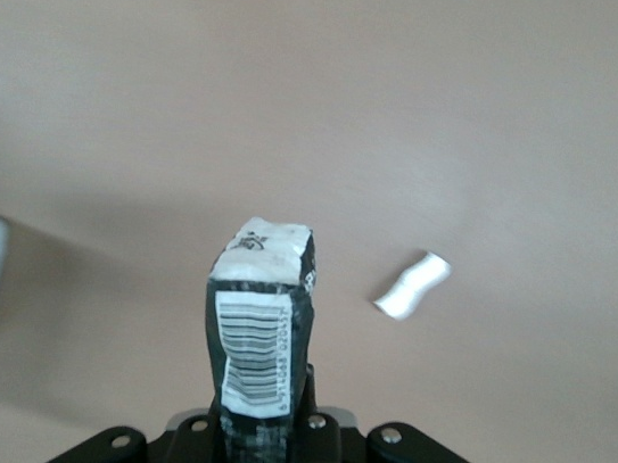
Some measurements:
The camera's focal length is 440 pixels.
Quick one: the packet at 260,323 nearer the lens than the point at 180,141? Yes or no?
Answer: yes
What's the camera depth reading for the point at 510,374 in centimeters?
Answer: 42.3 centimetres
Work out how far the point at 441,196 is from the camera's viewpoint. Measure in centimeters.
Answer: 40.1 centimetres
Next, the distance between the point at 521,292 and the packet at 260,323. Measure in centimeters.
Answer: 38.3 centimetres
